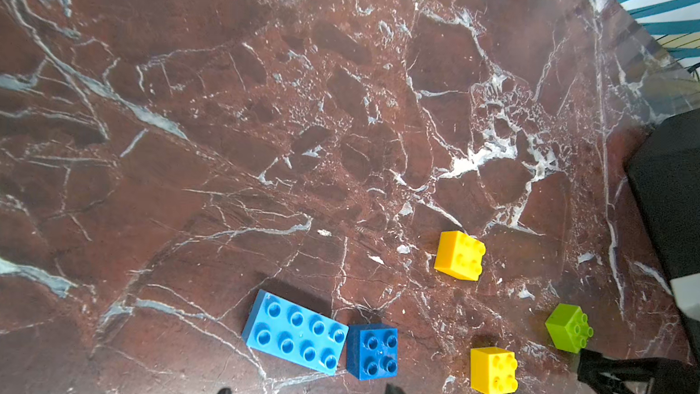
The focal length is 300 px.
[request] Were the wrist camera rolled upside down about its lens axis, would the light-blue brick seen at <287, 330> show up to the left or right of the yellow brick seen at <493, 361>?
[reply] right
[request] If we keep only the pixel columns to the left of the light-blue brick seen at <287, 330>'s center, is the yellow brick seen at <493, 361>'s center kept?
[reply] no
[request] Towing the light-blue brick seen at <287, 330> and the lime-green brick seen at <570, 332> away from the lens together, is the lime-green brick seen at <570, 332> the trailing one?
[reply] no
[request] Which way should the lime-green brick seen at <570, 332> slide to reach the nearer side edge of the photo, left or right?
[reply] right
